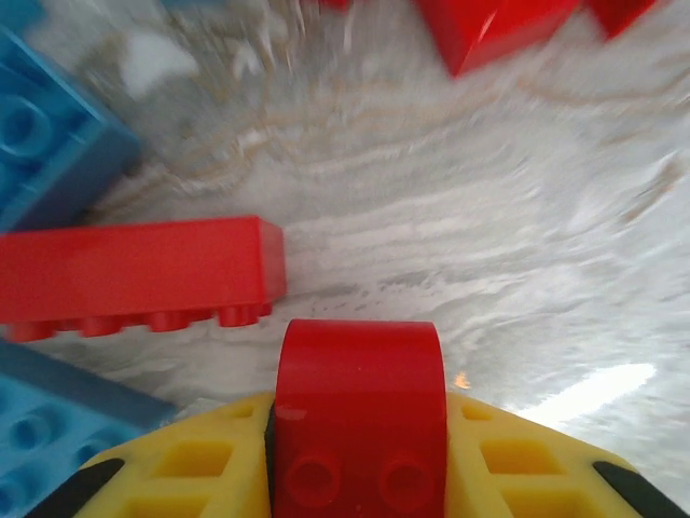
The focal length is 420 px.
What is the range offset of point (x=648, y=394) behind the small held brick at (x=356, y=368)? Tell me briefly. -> About 3.9 cm further away.
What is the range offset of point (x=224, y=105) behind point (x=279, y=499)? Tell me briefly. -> About 5.2 cm further away.
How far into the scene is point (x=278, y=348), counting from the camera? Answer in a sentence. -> The depth is 12.0 cm.
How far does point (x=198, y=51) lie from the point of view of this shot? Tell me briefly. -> Estimated at 12.1 cm.
